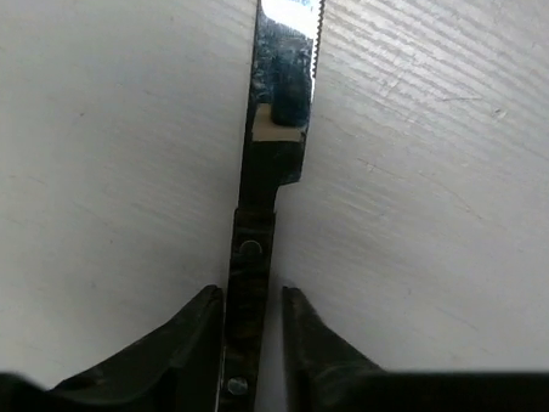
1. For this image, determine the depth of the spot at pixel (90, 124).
about 13.9 cm
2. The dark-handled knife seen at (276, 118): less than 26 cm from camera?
yes
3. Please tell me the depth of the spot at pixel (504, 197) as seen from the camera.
about 13.8 cm
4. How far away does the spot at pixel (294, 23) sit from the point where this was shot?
about 12.9 cm
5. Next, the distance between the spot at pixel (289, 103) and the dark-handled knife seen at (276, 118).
about 0.5 cm
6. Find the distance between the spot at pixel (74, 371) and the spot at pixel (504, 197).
about 14.9 cm
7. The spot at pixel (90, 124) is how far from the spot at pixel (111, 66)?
about 1.8 cm
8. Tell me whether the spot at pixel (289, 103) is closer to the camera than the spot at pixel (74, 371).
yes
